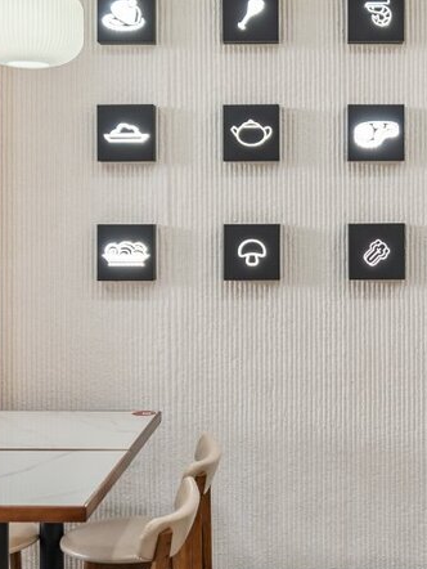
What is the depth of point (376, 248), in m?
3.568
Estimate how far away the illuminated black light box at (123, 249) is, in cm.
355.9
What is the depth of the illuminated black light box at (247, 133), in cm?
355.7
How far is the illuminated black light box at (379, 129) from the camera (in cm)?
356.2
